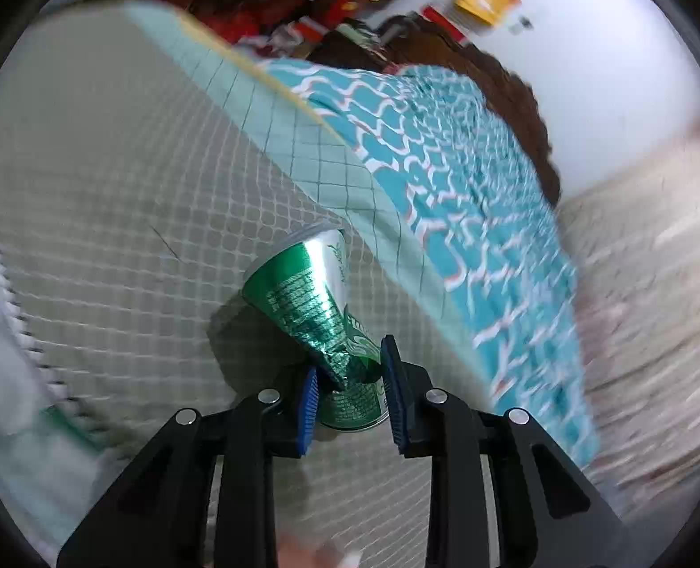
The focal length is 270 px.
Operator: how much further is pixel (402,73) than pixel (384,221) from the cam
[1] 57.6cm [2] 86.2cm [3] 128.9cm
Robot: 2
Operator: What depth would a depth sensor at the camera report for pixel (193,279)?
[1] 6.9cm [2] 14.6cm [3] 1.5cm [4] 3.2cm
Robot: 2
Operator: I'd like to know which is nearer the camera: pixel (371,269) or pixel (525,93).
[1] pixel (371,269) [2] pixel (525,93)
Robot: 1
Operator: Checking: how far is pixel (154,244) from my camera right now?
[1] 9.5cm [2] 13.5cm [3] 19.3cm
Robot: 2
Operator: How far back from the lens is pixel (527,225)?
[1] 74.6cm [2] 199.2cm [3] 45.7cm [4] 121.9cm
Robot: 4
